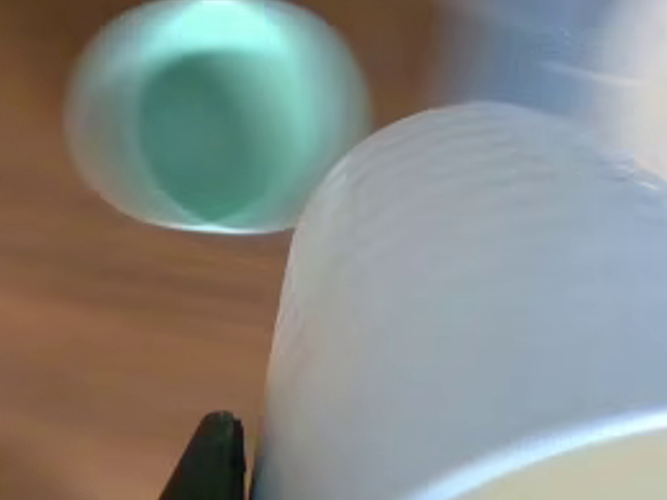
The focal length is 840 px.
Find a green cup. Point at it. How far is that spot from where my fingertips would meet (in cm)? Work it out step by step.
Where the fingertips would meet: pixel (257, 455), depth ≈ 9.5 cm
Green cup: pixel (216, 111), depth ≈ 35.0 cm
Ahead = object depth - fingertip depth = 35.0 - 9.5 = 25.5 cm
Right of the fingertips ≈ -2.0 cm
Down from the fingertips ≈ -5.4 cm
Total distance = √(ahead² + right² + down²) = √(25.5² + (-2.0)² + (-5.4)²) = 26.1 cm
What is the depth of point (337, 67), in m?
0.377
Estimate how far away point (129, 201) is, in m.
0.347
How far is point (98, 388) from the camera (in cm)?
33.8
